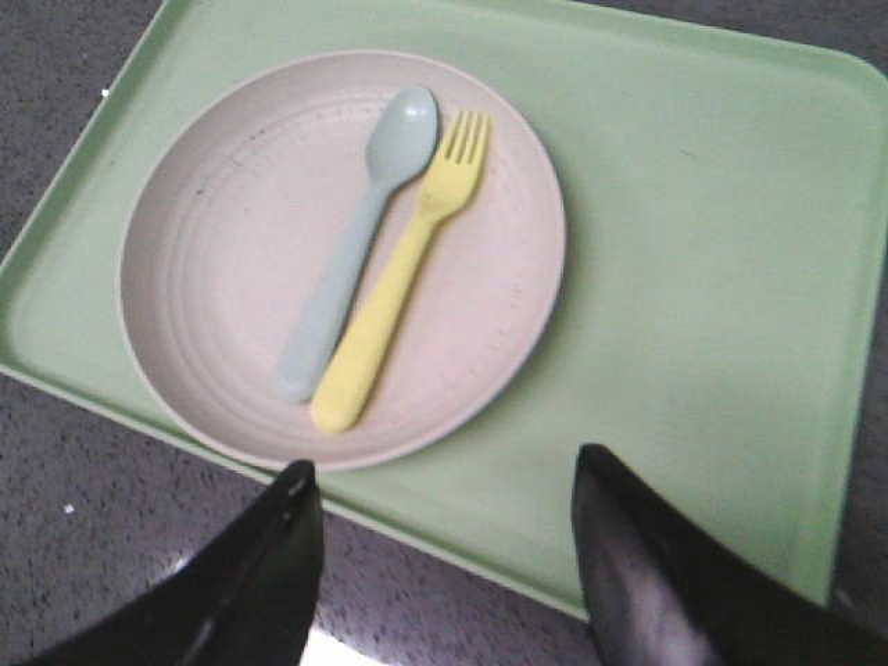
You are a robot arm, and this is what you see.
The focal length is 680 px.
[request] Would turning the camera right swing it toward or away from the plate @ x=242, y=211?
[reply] away from
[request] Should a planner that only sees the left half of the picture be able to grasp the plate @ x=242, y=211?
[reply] yes
